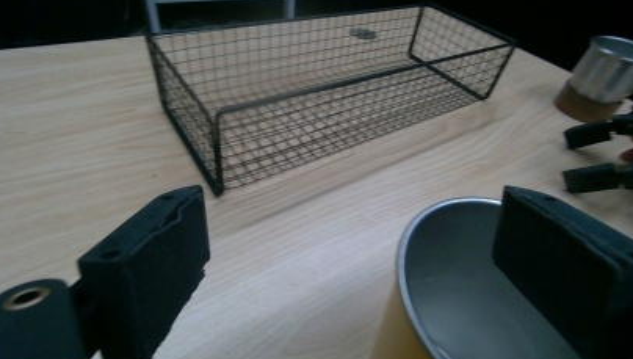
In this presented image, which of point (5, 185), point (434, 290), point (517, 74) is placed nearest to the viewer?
point (434, 290)

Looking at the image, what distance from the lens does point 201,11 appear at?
6.891ft

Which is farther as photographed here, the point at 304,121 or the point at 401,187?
the point at 304,121

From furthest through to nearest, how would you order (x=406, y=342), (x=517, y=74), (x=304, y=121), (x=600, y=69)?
(x=517, y=74) → (x=600, y=69) → (x=304, y=121) → (x=406, y=342)

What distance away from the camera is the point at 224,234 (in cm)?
25.0

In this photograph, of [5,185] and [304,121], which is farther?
[304,121]

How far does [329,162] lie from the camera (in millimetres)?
320

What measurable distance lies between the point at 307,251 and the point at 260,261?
3.5 centimetres

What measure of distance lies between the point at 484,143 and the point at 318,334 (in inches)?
11.05

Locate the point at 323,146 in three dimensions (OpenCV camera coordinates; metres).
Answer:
(0.007, -0.032, 0.334)

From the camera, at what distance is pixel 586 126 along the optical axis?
0.37m

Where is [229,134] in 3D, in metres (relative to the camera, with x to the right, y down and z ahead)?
(-0.085, -0.044, 0.331)

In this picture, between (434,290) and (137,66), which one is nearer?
(434,290)

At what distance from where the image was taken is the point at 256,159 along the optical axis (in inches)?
12.22

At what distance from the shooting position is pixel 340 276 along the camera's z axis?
23.8cm

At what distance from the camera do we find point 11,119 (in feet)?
1.01

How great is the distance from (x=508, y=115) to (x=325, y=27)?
1.058 ft

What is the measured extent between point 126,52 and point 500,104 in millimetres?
486

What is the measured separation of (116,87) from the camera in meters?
0.37

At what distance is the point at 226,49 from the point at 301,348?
1.320 ft

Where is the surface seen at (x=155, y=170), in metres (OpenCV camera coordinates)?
(-0.136, -0.008, 0.287)

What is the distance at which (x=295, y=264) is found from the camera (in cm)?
24.0

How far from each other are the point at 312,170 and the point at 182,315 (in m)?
0.16
